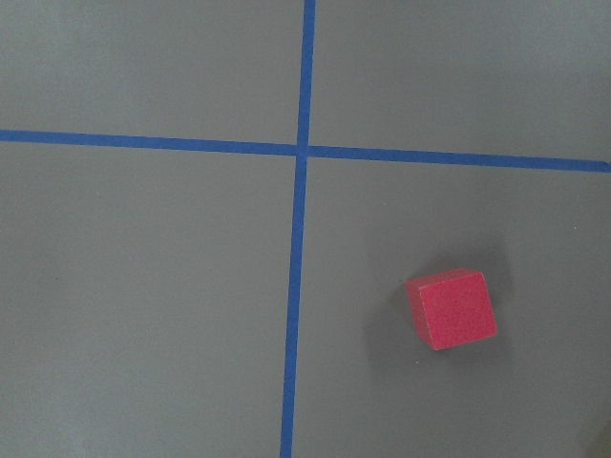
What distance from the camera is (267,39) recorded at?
1.281 ft

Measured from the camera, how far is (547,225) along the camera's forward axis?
1.269 feet

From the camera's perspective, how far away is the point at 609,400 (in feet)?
1.258

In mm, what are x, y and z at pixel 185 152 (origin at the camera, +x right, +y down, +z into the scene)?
(-105, -69, 389)

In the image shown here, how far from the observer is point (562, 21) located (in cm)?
39.1

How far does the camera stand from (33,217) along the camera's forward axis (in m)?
0.388

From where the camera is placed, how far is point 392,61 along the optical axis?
0.390 meters

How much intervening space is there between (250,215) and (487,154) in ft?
0.703

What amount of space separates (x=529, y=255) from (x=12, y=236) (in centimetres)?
45.2

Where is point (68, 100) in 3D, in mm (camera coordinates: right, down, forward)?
(-209, -115, 389)

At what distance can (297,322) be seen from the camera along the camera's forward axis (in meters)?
0.385

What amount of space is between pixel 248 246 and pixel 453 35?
259 mm

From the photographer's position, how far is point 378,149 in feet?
1.275

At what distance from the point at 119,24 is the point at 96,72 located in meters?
0.048

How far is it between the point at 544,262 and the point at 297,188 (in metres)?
0.225

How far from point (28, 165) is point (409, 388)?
0.386 meters

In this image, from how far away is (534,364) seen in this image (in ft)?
1.261

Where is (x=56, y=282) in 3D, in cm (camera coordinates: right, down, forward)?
(-21.7, 4.5, 38.6)
